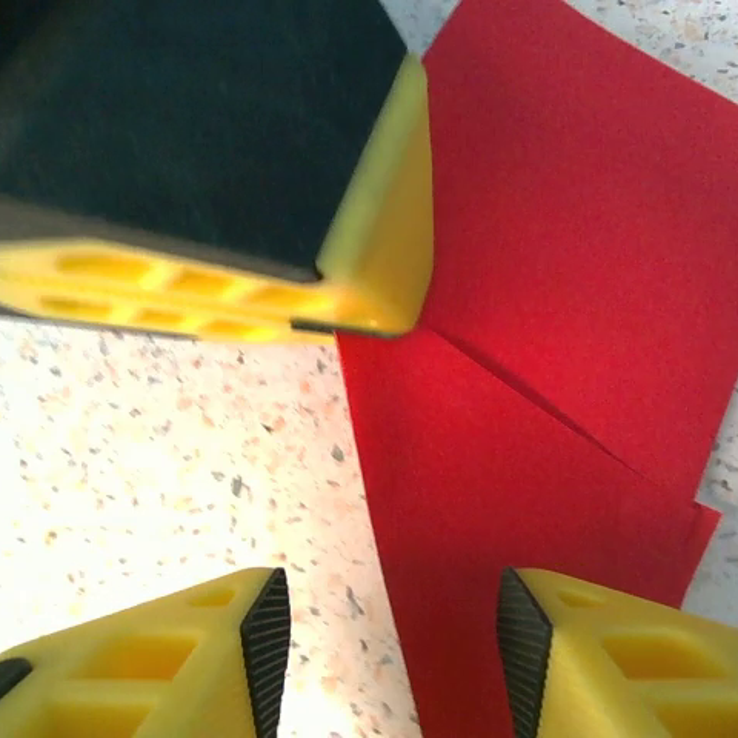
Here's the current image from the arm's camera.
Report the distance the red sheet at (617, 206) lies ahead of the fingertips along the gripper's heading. 84 mm
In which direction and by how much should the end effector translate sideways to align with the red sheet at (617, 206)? Right: 56 mm
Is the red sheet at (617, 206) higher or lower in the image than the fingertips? Higher
